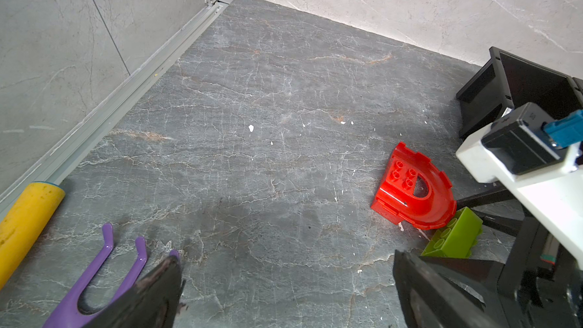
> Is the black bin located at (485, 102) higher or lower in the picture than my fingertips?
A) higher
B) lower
A)
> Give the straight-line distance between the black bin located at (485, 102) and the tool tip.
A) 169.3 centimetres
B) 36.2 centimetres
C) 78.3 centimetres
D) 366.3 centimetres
B)
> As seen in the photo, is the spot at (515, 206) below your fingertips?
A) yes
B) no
B)
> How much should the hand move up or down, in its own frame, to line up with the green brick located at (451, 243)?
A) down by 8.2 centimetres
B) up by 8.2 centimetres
A)
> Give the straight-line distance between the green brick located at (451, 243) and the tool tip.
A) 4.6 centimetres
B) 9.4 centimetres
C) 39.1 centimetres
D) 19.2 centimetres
D)
